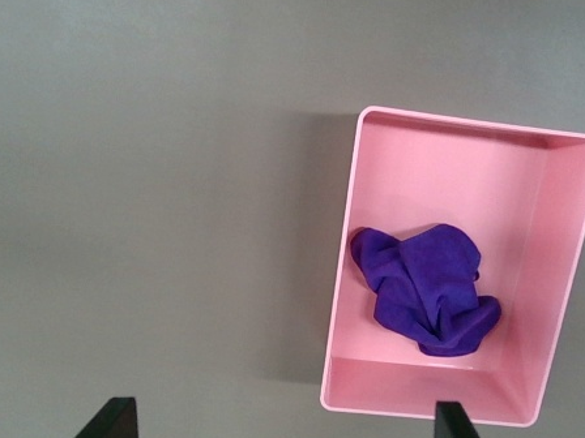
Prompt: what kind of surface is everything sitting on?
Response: a plain, smooth grey surface

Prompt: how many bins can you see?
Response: just one

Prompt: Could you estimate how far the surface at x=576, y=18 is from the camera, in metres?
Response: 0.527

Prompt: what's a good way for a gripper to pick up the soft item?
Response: pinch a raised fold from above

